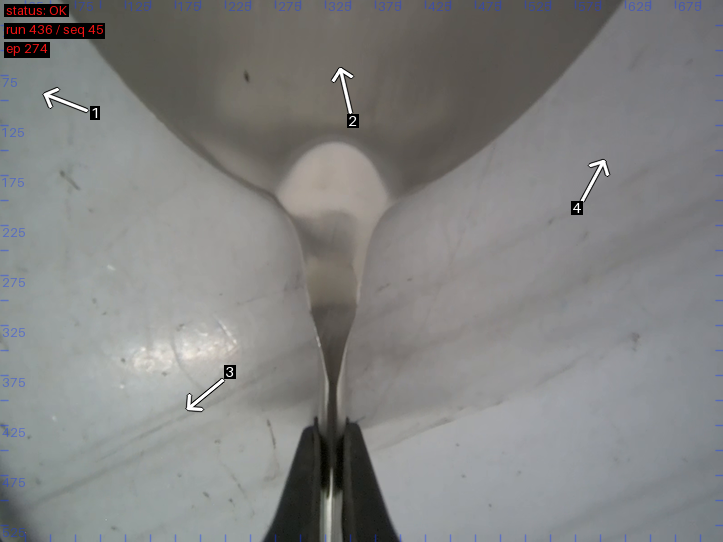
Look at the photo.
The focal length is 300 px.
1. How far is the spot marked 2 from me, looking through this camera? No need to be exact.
The camera is 7 cm from the spot marked 2.
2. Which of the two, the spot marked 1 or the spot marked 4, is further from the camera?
The farther one is the spot marked 4.
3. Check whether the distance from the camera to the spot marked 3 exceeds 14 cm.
no
